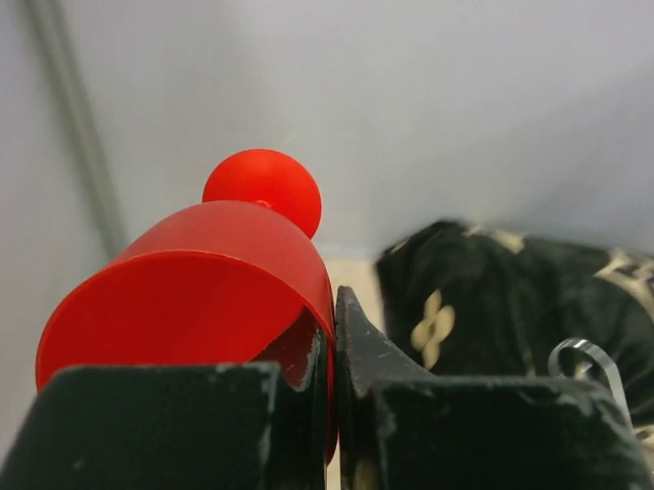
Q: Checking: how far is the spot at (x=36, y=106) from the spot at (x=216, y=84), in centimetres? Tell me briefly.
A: Estimated: 18.2 cm.
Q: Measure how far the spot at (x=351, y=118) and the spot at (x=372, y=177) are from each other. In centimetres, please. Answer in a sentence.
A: My estimate is 11.7 cm.
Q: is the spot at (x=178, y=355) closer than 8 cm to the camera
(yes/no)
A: no
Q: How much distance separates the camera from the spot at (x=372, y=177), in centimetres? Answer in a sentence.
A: It's about 62.6 cm away.
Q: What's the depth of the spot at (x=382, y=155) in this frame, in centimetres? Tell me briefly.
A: About 59.2 cm from the camera.
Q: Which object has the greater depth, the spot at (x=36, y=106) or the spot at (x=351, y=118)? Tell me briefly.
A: Probably the spot at (x=351, y=118).
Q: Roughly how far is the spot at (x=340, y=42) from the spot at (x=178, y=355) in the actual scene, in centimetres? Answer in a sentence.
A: That's roughly 41.0 cm.
